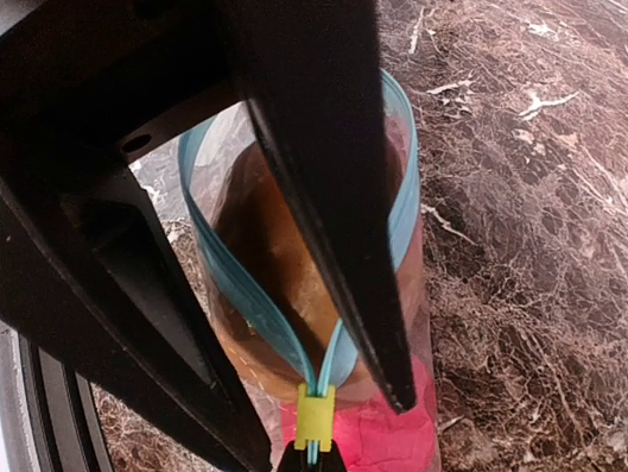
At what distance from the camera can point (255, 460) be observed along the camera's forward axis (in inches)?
2.48

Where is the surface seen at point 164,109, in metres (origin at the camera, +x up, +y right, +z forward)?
(0.026, -0.031, 0.079)

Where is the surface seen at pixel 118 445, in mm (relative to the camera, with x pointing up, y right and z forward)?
(-118, -111, 191)

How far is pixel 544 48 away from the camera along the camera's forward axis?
299 mm

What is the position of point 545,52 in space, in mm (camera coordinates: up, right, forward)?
(163, 204, 296)

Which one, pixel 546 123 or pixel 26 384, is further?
pixel 546 123

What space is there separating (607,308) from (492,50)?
23.3 centimetres

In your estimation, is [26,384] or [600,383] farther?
[26,384]

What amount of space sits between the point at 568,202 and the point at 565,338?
3.48 inches

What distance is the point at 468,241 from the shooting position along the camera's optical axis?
221 millimetres

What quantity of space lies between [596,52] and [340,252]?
392mm

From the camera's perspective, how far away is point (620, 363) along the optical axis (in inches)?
6.59

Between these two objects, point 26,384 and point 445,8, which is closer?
point 26,384

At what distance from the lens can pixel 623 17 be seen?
31.9 cm

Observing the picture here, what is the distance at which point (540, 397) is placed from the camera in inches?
6.68

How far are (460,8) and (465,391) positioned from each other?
35.2 cm

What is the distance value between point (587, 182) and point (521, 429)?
0.536 ft

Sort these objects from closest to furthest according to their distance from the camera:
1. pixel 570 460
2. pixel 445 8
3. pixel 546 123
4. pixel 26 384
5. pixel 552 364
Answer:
pixel 570 460 → pixel 552 364 → pixel 26 384 → pixel 546 123 → pixel 445 8

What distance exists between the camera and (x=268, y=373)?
96 millimetres

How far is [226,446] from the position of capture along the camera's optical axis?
58 millimetres

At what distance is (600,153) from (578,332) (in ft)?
0.446

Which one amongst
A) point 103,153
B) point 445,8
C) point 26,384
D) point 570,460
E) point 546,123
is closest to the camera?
point 103,153

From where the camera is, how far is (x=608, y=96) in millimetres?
260
